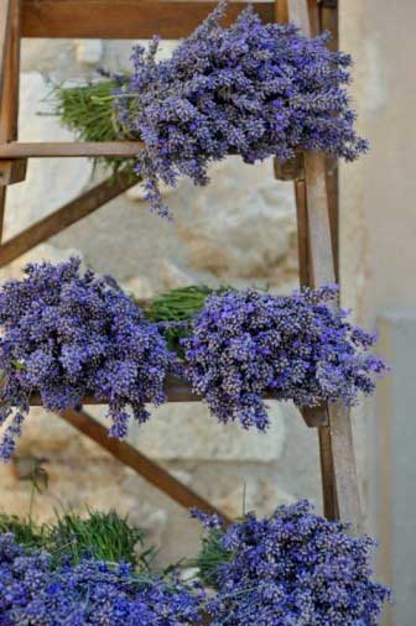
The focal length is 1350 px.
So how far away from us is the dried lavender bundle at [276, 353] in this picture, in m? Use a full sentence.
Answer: The dried lavender bundle at [276, 353] is at a depth of 1.664 m.
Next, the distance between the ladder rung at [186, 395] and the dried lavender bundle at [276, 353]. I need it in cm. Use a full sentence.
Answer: The straight-line distance between the ladder rung at [186, 395] and the dried lavender bundle at [276, 353] is 12.8 cm.
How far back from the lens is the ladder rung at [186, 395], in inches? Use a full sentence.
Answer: The z-distance from the camera to the ladder rung at [186, 395] is 66.8 in.
